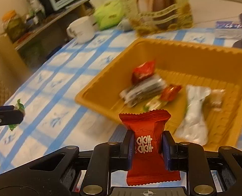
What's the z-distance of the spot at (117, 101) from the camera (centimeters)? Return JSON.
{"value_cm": 39.3}
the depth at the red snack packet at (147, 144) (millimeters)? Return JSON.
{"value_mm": 130}
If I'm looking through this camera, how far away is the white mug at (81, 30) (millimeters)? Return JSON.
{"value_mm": 664}
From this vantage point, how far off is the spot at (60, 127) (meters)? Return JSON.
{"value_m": 0.400}
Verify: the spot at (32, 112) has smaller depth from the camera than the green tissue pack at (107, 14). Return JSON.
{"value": true}
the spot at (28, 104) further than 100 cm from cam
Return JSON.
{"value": false}
